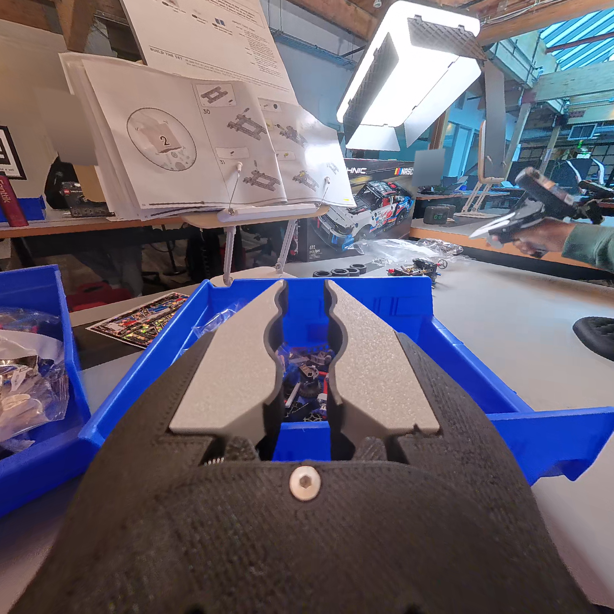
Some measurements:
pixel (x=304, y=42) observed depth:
425.9 centimetres
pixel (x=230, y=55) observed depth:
44.6 centimetres
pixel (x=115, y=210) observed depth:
34.1 centimetres
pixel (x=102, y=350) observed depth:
34.9 centimetres
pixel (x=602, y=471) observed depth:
21.1 centimetres
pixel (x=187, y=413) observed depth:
6.7 centimetres
